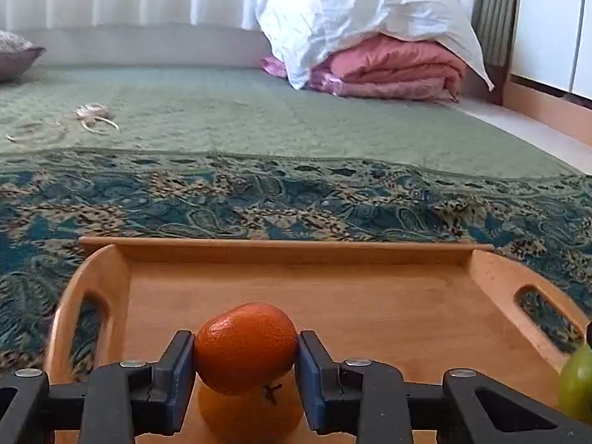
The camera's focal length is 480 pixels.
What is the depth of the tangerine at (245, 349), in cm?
14.6
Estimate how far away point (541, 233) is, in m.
0.532
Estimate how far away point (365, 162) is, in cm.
68.0
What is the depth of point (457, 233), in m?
0.512
